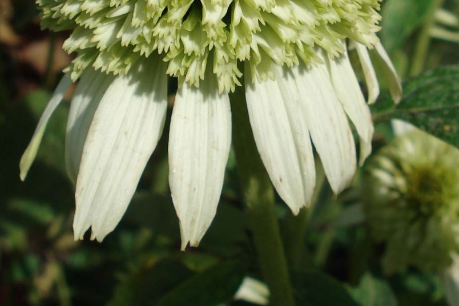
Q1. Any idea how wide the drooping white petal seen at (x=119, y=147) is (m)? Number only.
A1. 0.009

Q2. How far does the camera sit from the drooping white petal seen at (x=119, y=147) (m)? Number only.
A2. 0.152

